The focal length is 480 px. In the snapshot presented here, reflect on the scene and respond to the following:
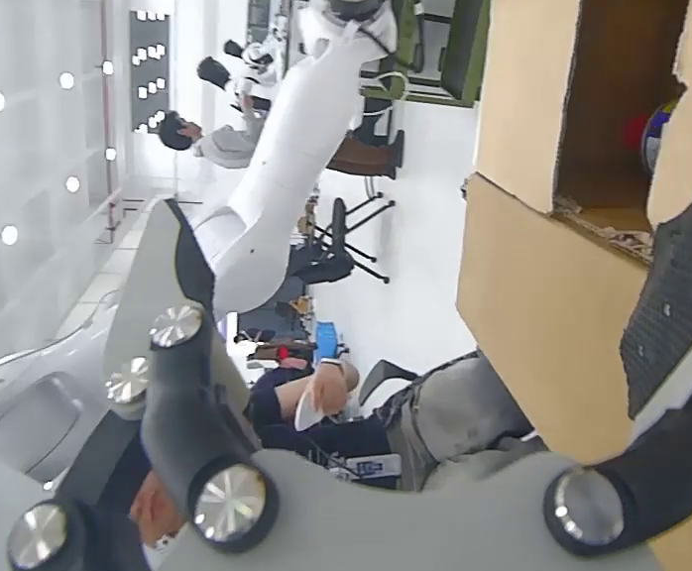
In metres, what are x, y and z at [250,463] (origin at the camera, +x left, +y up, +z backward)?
(0.012, -0.022, -0.069)

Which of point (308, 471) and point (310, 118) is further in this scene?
point (310, 118)

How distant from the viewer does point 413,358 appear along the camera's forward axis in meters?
2.984

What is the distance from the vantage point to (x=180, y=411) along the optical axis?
8.0 centimetres

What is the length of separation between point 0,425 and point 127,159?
22.436 ft

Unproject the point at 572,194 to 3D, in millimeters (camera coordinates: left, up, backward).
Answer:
(-131, 50, -262)

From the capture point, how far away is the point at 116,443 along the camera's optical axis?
0.297 feet

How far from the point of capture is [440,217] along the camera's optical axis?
2.523 metres

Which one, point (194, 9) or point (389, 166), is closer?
point (389, 166)

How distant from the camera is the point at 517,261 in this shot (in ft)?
0.956

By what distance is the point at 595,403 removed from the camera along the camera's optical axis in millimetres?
222

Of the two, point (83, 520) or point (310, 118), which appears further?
point (310, 118)

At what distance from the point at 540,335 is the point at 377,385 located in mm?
1125

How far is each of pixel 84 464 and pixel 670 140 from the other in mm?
195

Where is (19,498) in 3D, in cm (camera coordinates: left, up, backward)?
(24.1, -15.5, -41.9)

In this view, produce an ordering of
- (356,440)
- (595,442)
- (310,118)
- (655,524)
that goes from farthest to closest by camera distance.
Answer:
(356,440) > (310,118) > (595,442) > (655,524)

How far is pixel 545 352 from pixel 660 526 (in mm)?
219

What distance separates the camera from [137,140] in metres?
6.463

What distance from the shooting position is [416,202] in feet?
9.509

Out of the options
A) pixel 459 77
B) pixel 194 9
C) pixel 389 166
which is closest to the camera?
pixel 459 77

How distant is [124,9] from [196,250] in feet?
23.925

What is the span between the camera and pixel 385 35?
0.451 metres

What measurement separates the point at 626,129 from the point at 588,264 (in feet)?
0.676
